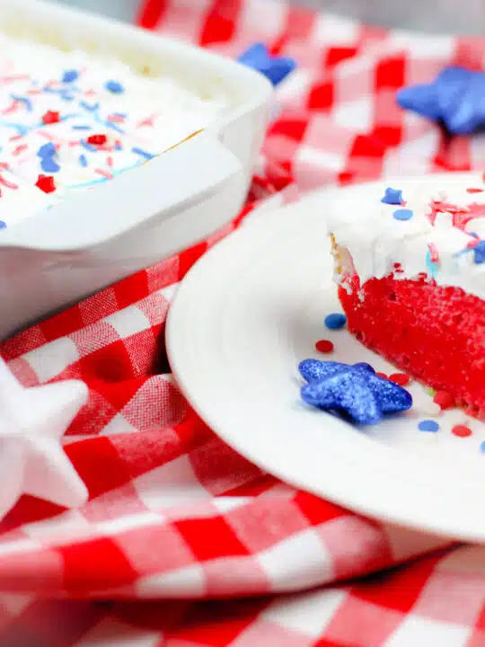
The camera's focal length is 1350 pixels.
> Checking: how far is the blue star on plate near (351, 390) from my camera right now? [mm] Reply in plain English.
Close to 456 millimetres.
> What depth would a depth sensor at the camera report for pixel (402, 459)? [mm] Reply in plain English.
It's about 440 millimetres away.
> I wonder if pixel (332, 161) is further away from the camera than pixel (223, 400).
Yes
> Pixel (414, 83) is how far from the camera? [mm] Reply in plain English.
668 millimetres, roughly.
